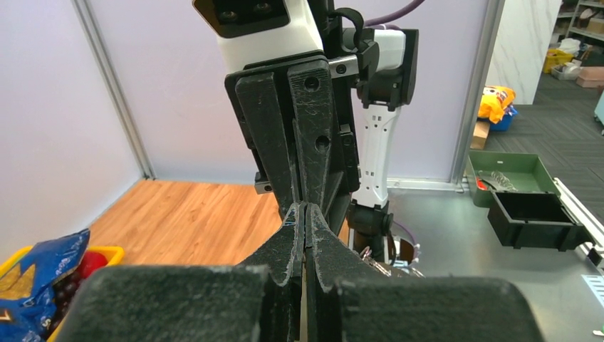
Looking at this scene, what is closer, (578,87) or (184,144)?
(184,144)

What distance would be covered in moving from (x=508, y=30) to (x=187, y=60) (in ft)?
11.998

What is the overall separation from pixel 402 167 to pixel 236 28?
2.719 feet

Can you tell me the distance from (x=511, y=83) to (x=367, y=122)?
3.835m

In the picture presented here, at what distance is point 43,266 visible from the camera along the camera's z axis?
1.850ft

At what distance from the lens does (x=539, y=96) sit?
12.343 feet

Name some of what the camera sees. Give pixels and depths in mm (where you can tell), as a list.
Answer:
- black bin (530, 217)
- green bin (498, 167): 918 mm

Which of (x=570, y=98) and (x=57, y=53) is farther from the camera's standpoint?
(x=570, y=98)

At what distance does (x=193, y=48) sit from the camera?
0.838 meters

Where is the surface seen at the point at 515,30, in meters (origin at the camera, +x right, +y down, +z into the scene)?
(2.215, -1.532, 3.246)

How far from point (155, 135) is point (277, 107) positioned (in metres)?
0.976

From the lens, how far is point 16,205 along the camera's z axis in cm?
68.4

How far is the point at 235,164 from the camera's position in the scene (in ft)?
3.336

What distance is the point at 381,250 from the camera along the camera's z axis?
2.198 ft

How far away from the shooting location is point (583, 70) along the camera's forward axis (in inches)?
155.59

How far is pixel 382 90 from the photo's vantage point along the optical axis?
0.524m

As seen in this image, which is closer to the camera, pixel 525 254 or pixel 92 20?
pixel 525 254

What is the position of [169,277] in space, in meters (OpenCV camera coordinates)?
(-0.015, 0.011, 0.034)
